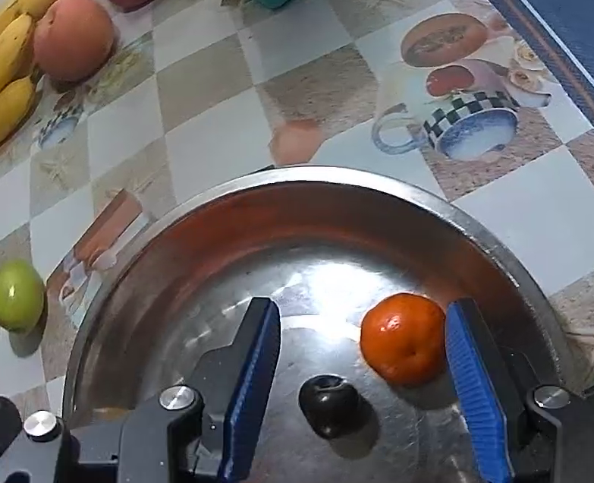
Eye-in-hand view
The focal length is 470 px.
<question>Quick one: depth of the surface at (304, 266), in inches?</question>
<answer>8.9 inches</answer>
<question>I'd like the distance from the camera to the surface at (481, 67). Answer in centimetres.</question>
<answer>22.8 centimetres</answer>
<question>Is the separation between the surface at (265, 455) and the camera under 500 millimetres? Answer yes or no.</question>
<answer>yes</answer>
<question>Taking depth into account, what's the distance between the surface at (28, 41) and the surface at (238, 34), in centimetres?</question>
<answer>20.8 centimetres</answer>
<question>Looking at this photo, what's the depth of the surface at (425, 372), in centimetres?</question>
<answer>17.3 centimetres</answer>
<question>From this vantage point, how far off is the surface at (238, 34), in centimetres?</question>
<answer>30.4 centimetres</answer>
